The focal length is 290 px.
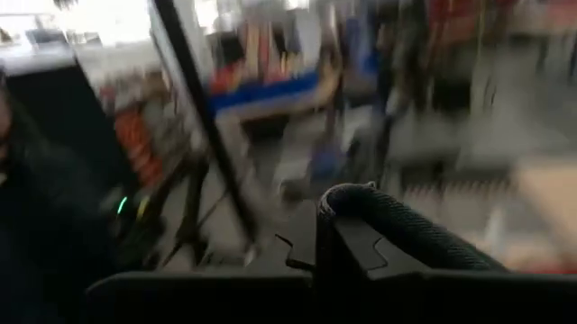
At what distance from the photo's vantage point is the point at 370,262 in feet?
0.20

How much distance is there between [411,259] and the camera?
0.06 metres

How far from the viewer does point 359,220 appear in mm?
87

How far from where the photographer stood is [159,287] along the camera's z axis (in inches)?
1.33

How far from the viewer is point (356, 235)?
0.07m

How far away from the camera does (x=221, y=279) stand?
0.116 feet

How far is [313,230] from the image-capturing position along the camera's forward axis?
78 mm

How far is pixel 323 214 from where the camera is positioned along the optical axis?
89 millimetres

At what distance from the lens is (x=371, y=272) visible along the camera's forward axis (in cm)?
5.8
